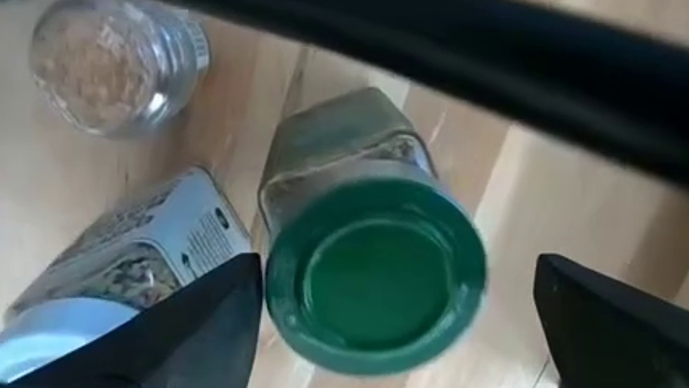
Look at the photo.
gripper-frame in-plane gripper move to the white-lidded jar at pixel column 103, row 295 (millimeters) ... left 66, down 8
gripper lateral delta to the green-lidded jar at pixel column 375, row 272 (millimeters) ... left 5
